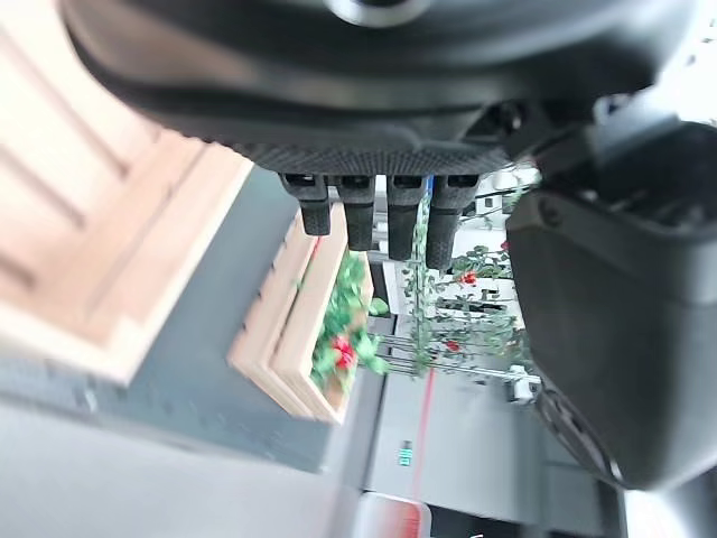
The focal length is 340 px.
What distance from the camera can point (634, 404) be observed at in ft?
0.219

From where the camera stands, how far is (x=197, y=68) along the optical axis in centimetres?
4.8

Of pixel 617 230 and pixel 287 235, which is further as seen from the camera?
pixel 287 235

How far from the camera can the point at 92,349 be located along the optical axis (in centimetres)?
23.8

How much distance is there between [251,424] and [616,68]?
72.3 cm

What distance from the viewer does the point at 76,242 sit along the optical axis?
0.303 metres

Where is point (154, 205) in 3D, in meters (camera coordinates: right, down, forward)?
(-0.229, -0.079, 0.354)

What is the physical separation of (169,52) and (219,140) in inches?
0.62

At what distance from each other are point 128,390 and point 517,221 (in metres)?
0.448

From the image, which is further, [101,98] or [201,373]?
[201,373]

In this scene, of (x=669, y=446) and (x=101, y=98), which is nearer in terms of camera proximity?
(x=669, y=446)

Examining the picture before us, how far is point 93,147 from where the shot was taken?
0.309 meters

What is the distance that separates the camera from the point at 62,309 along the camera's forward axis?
290 mm

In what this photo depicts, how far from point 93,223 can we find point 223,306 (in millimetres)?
237

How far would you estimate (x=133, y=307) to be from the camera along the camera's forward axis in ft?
0.926

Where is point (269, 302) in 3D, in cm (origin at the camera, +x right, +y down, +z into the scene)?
(-19.5, 3.7, 63.3)

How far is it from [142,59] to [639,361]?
9.4cm

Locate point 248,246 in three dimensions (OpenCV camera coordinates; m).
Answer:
(-0.218, -0.062, 0.588)

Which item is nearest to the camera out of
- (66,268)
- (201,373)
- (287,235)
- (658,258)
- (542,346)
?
(658,258)

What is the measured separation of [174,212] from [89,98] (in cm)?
11.5

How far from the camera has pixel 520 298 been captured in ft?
0.275

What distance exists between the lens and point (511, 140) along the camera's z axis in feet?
0.195

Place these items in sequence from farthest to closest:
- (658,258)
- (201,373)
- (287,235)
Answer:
(287,235) → (201,373) → (658,258)
